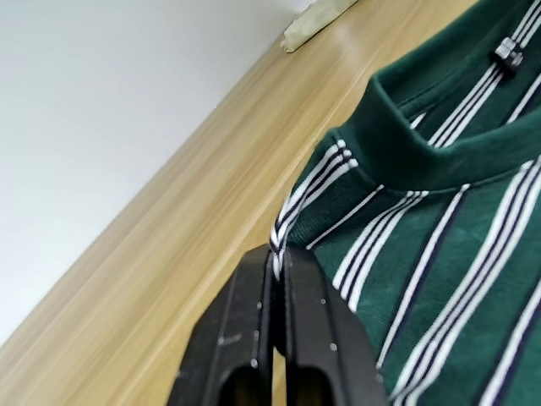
Q1. Does the spot at pixel (x=216, y=318) fall at a range of less than 2.6 centimeters from the camera?
A1. No

Q2. From the camera's point of view, which is nearer: the spot at pixel (x=116, y=90) or the spot at pixel (x=249, y=257)?
A2. The spot at pixel (x=249, y=257)

Q3. Would the spot at pixel (x=188, y=223) be more than 80 centimeters from the camera in this shot?
A3. No

Q4. Which is at less depth: the spot at pixel (x=147, y=331) or the spot at pixel (x=274, y=240)?
A4. The spot at pixel (x=274, y=240)

Q5. What's the spatial distance between the spot at pixel (x=216, y=318) and the spot at pixel (x=188, y=223), in centimeters?
A5. 31.9 centimeters

Q6. Distance between the spot at pixel (x=116, y=90) and the spot at pixel (x=147, y=331) please
(Unit: centimeters)
A6. 47.9 centimeters

Q7. Depth reading at the spot at pixel (x=88, y=146), in centimeters?
A7. 48.8 centimeters

